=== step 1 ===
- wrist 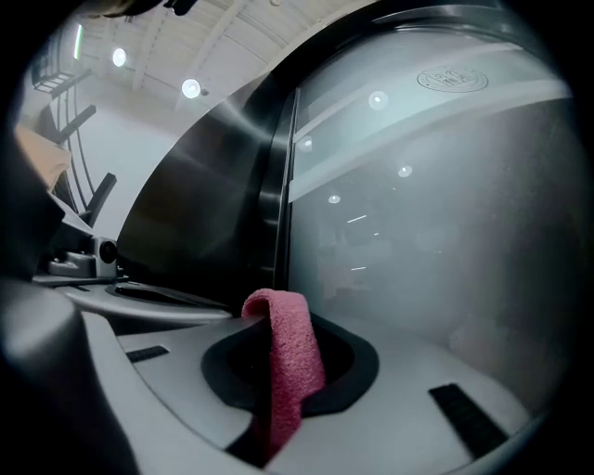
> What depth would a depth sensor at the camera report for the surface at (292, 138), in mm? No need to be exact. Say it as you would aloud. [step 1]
Three hundred forty-four millimetres
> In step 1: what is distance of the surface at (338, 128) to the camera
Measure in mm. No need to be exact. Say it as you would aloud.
Two hundred twenty-five millimetres
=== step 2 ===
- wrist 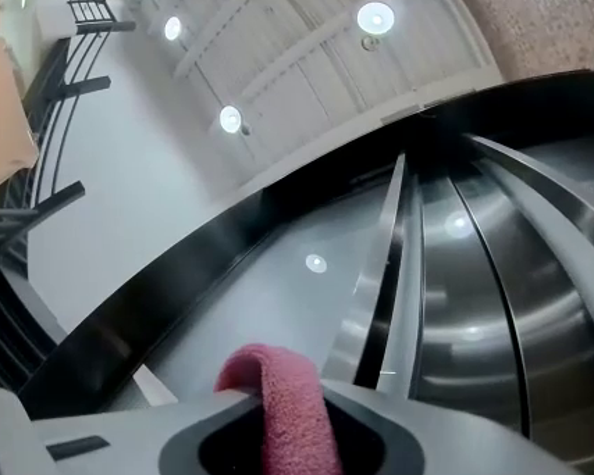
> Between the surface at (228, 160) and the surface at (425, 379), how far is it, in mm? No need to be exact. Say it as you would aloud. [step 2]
Five thousand seven hundred eleven millimetres
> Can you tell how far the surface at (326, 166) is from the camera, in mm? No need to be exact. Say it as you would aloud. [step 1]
Two hundred twelve millimetres
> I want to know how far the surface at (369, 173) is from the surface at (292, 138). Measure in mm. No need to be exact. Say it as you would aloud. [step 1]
Two hundred ninety-one millimetres
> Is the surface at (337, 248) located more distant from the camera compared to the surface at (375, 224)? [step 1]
Yes
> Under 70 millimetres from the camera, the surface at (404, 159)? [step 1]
No
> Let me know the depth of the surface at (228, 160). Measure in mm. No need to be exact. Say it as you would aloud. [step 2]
Five thousand one hundred forty-five millimetres
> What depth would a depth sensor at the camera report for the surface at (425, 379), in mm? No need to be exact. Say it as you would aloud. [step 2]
One hundred forty-one millimetres
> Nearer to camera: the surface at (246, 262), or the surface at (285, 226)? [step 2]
The surface at (246, 262)
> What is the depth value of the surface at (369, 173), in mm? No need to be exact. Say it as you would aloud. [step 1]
One hundred fifty-six millimetres
